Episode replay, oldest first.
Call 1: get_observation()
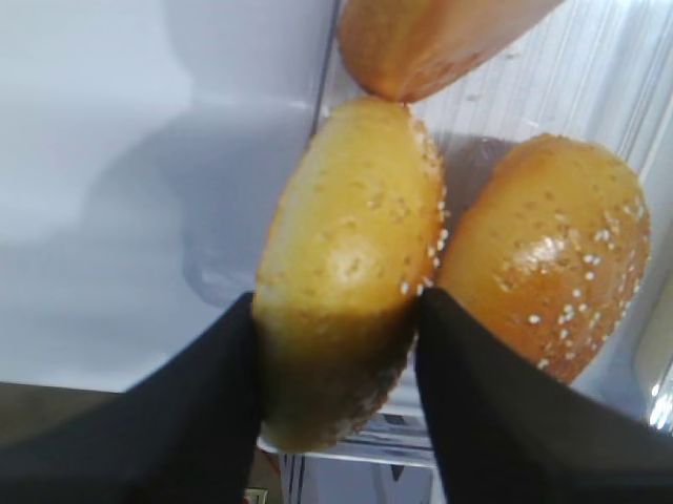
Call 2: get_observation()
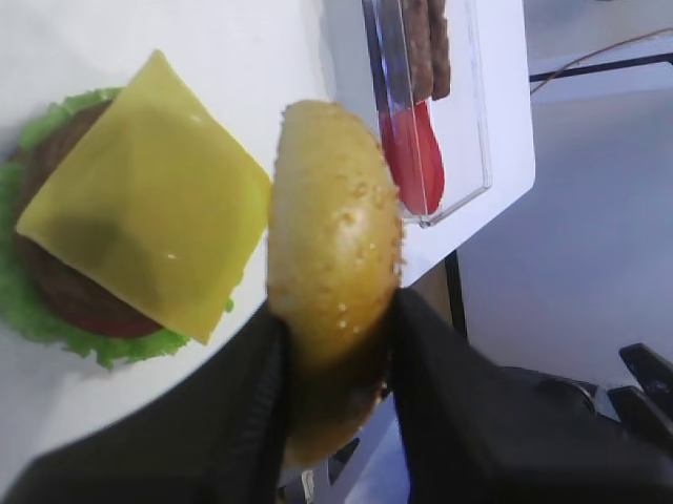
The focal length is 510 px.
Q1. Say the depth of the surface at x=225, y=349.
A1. It's about 89 mm away.

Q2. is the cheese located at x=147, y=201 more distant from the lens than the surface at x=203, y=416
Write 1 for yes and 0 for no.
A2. 1

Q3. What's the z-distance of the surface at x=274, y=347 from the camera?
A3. Close to 92 mm.

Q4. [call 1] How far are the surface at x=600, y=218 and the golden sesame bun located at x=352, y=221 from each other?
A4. Just about 72 mm.

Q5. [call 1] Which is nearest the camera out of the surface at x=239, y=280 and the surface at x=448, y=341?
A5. The surface at x=448, y=341 is the nearer one.

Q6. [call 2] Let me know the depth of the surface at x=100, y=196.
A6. Maybe 179 mm.

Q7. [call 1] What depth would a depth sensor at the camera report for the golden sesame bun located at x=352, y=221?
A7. About 97 mm.

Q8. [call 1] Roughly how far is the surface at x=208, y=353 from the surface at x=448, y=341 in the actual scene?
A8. It comes to 42 mm.

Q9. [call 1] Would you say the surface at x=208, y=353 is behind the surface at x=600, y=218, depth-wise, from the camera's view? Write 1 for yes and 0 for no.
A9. 0

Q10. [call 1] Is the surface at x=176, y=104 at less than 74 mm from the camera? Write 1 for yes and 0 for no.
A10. 0

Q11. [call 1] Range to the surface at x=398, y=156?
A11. The camera is 106 mm from the surface at x=398, y=156.

